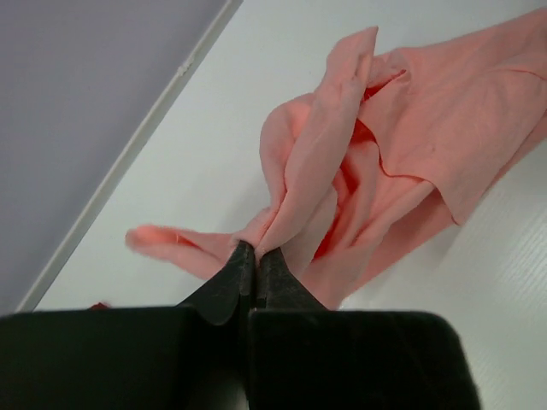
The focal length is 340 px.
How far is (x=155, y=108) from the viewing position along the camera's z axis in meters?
0.58

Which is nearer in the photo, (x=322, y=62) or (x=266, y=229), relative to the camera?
(x=266, y=229)

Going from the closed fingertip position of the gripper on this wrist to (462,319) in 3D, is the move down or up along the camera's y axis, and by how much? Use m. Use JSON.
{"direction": "down", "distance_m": 0.108}

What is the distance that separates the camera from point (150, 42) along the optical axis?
0.52 m

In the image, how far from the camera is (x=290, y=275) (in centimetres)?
10.1

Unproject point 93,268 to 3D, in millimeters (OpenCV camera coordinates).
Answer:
(-301, 97, 548)

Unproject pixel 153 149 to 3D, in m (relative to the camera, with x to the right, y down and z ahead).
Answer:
(-0.206, -0.101, 0.561)

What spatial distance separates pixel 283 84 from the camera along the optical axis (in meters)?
0.51

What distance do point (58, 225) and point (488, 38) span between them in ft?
2.19

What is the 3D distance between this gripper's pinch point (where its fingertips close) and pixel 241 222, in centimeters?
33.6

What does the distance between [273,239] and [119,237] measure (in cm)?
48.8

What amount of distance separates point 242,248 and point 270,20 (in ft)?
1.73

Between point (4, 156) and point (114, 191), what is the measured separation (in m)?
0.16

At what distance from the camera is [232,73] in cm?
54.3

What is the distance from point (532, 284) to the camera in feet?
1.19

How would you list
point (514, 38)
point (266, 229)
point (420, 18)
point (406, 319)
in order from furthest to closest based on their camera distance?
point (420, 18) → point (514, 38) → point (266, 229) → point (406, 319)

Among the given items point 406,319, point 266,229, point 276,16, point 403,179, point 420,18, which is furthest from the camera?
point 276,16

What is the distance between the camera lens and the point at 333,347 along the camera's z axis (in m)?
0.03

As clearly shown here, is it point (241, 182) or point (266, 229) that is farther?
point (241, 182)

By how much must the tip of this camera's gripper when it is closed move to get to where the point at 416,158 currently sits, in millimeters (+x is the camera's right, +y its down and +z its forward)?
(124, -59, 129)

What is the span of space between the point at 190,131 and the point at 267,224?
45.2 centimetres

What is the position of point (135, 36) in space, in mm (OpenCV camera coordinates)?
(-209, -259, 494)

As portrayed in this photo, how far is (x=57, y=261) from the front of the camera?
1.901 ft

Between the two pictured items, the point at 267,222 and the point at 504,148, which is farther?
the point at 504,148

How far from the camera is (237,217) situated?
0.49m

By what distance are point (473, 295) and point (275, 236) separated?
0.34 meters

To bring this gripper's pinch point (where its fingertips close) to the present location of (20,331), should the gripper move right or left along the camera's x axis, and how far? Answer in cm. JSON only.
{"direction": "left", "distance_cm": 1.9}
